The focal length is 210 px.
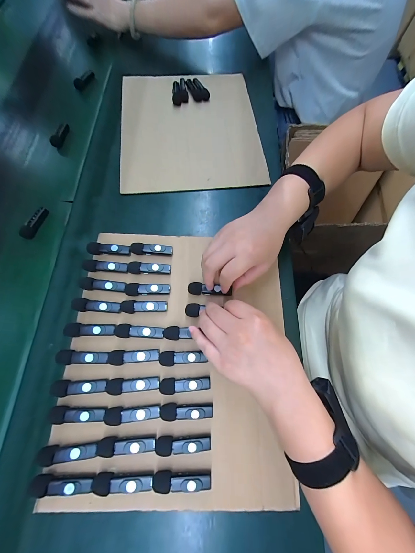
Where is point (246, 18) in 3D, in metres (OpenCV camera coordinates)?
(0.088, -0.578, 0.475)

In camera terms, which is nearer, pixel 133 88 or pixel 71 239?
pixel 71 239

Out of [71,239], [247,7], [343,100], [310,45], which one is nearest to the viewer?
[71,239]

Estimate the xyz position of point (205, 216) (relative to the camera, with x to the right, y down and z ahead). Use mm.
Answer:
(-4, -113, 396)

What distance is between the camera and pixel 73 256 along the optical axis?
0.34 metres

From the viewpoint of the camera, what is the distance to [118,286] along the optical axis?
1.013ft

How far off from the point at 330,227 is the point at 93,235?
50.7 cm

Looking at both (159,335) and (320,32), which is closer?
(159,335)

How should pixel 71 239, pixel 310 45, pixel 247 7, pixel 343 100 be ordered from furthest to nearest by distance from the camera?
pixel 343 100 → pixel 310 45 → pixel 247 7 → pixel 71 239

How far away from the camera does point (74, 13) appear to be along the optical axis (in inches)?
20.52

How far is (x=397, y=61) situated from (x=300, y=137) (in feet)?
5.56

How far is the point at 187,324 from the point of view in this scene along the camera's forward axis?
11.61 inches

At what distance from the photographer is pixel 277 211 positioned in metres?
0.28

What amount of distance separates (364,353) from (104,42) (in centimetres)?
94.9

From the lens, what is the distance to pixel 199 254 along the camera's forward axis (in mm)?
335

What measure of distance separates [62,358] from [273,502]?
307 mm

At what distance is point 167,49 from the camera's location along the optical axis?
0.55 metres

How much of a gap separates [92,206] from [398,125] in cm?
46.0

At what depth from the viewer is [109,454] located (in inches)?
9.39

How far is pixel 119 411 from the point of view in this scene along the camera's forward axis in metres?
0.26

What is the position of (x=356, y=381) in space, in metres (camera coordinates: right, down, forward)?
(0.167, 0.118, 0.231)

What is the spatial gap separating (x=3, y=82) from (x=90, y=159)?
990mm

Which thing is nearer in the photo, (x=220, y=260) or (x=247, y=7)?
(x=220, y=260)
